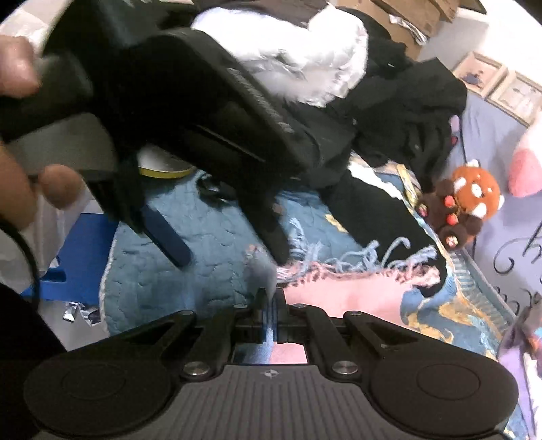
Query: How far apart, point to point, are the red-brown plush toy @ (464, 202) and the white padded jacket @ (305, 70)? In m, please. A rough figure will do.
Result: 0.45 meters
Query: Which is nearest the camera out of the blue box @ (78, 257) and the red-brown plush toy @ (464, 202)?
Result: the blue box
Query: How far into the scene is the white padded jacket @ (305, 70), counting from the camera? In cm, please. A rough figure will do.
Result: 39 centimeters
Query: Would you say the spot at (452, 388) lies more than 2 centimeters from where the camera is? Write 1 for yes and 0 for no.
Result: 1
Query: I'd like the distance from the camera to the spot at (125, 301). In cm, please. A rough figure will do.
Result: 21 centimeters
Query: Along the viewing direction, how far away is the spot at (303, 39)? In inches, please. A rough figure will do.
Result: 13 inches
